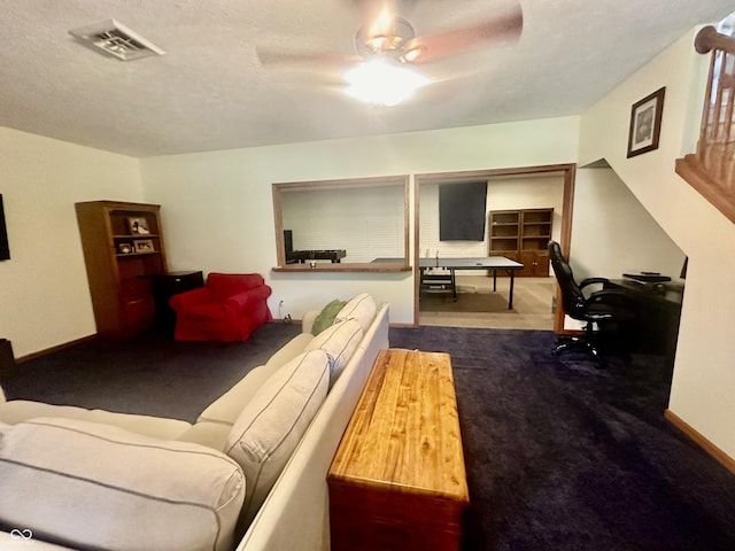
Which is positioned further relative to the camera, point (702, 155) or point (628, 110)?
point (628, 110)

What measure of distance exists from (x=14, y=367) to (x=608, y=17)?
5169 millimetres

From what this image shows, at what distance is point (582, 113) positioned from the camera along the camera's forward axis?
3051 mm

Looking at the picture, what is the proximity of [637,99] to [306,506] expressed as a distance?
128 inches

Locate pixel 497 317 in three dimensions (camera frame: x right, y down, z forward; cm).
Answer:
(182, 59, 419)

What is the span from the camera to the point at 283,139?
11.8ft

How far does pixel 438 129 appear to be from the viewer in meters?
3.41

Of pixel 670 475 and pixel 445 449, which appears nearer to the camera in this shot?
pixel 445 449

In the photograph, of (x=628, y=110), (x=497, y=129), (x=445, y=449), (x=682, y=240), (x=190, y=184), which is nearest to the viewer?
(x=445, y=449)

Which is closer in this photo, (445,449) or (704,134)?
(445,449)

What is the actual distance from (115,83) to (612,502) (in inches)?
156

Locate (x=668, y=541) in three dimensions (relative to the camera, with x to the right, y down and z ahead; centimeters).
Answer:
(126, 111, 125)

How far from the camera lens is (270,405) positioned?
95 cm

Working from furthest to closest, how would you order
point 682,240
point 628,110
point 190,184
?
point 190,184 → point 628,110 → point 682,240

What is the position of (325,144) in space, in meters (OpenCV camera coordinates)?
(-0.52, -1.63, 3.71)

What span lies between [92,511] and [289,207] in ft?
22.3

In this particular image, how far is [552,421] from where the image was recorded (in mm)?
1993

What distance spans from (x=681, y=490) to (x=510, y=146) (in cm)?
310

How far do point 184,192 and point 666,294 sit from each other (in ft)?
18.2

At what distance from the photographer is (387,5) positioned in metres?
1.27

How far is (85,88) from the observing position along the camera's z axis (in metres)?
2.25

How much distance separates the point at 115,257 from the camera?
3592 mm

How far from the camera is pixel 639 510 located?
138 centimetres
